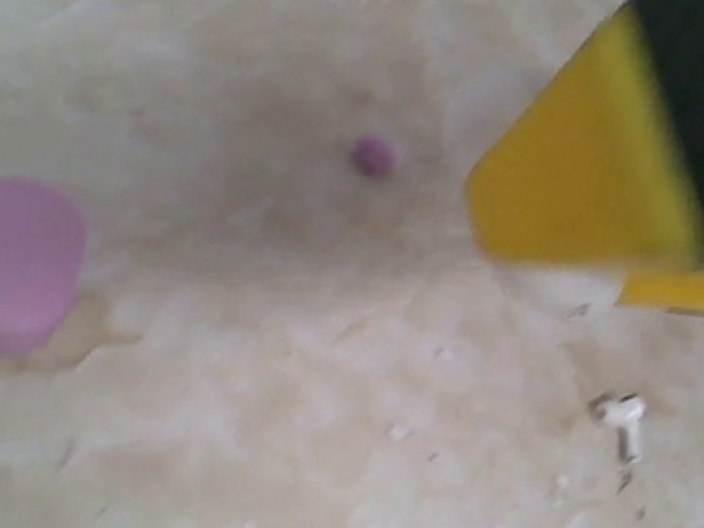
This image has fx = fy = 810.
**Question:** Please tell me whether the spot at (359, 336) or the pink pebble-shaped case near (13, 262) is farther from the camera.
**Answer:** The spot at (359, 336).

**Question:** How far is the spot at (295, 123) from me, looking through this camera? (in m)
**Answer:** Approx. 0.389 meters.

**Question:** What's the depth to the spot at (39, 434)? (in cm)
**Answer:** Approx. 24.5 centimeters.

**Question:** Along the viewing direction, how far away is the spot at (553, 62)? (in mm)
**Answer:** Approx. 565 millimeters.

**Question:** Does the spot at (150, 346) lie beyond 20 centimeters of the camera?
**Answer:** Yes.

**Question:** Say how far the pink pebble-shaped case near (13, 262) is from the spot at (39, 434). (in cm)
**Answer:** Approx. 5.4 centimeters.

